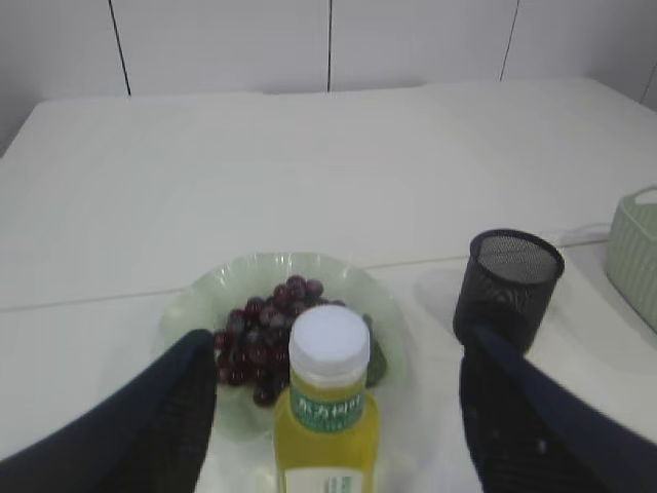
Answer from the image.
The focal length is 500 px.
**Of the grape at x=313, y=287 and the bottle at x=326, y=415, is the grape at x=313, y=287 the one that isn't nearer the camera?
(A) no
(B) yes**
B

**Suppose a depth-based mist overlay is applied to the picture. Which of the bottle at x=326, y=415 or the grape at x=313, y=287 would be hidden less by the mist?
(A) the bottle
(B) the grape**
A

**Scrolling through this picture from its lower end, which of the grape at x=313, y=287 or the bottle at x=326, y=415 do you come across first?
(A) the bottle
(B) the grape**
A

**After spinning the image a half circle, would the plate at x=201, y=307 lie left or right of centre?
(A) left
(B) right**
B

